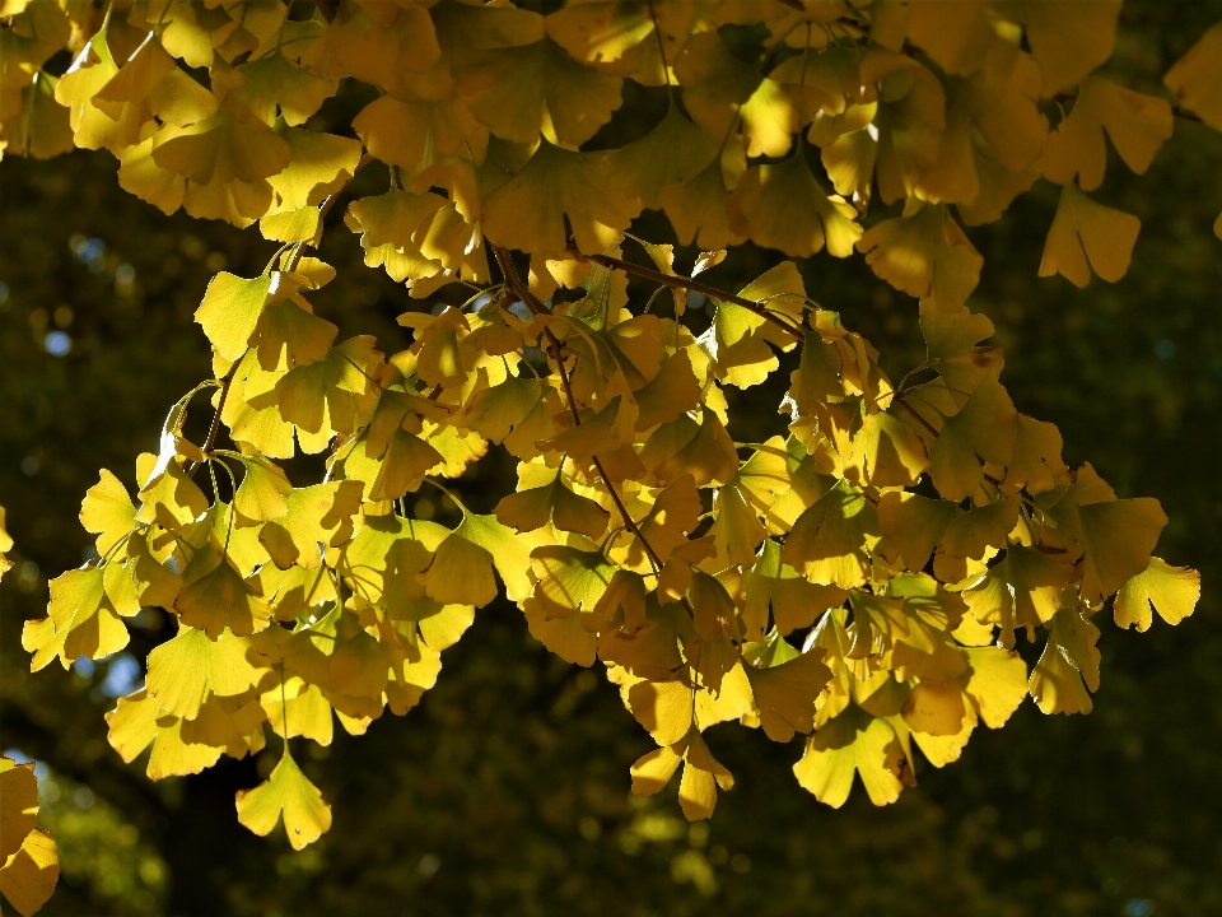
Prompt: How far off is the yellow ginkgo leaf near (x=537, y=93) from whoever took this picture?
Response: 36.4 in

